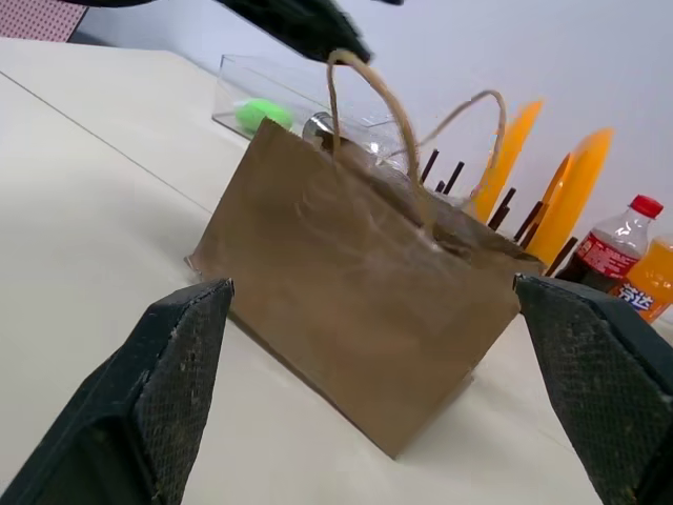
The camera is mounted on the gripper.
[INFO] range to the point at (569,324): 8.0 cm.
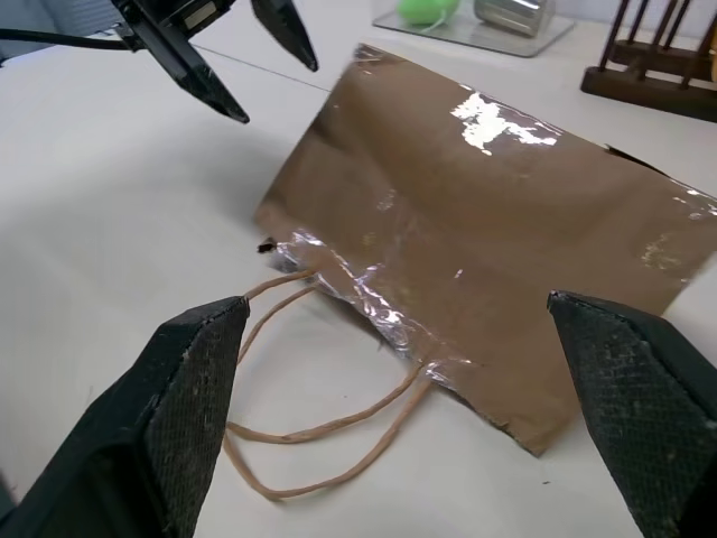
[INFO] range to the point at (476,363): 19.8 cm.
